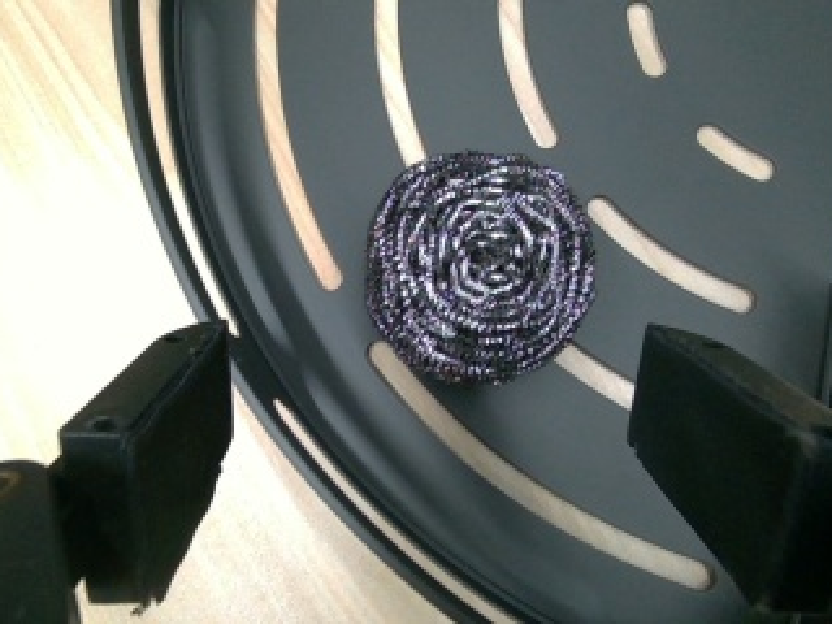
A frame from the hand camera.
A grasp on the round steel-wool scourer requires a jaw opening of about 0.056 meters.
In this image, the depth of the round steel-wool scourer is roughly 0.136 meters.
